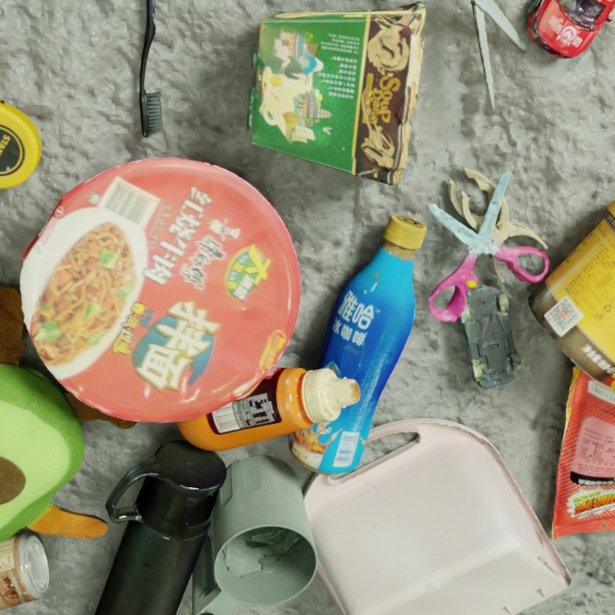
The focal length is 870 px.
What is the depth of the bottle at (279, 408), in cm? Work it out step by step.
Edge pixels: (180, 431), (356, 382)
Actual size: about 14.3 cm
Apparent size = sqrt((356 - 180)^2 + (431 - 382)^2) = 183 px
Distance = focal length * actual size / apparent size = 870 * 14.3 / 183 = 68.0 cm
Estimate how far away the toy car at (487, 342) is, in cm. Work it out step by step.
Edge pixels: (479, 284), (500, 385)
Actual size: about 8.7 cm
Apparent size = sqrt((500 - 479)^2 + (385 - 284)^2) = 103 px
Distance = focal length * actual size / apparent size = 870 * 8.7 / 103 = 73.5 cm
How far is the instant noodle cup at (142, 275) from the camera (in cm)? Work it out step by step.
Edge pixels: (20, 289), (300, 289)
Actual size: about 20.4 cm
Apparent size = 300 - 20 = 280 px
Distance = focal length * actual size / apparent size = 870 * 20.4 / 280 = 63.4 cm
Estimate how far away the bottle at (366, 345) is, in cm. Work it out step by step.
Edge pixels: (412, 218), (315, 472)
Actual size: about 21.9 cm
Apparent size = sqrt((412 - 315)^2 + (472 - 218)^2) = 272 px
Distance = focal length * actual size / apparent size = 870 * 21.9 / 272 = 70.0 cm
